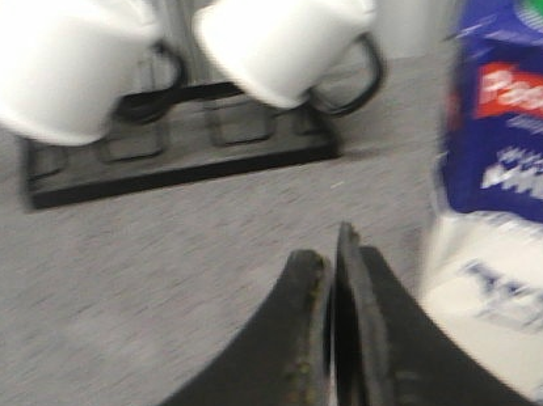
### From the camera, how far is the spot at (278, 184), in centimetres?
About 47.5cm.

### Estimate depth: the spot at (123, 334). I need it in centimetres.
About 36.7cm.

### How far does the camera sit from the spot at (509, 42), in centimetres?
About 21.0cm.

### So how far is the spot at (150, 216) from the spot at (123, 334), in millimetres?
About 101mm.

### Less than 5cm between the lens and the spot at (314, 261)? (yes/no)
No.

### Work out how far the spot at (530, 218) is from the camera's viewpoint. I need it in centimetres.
About 24.6cm.

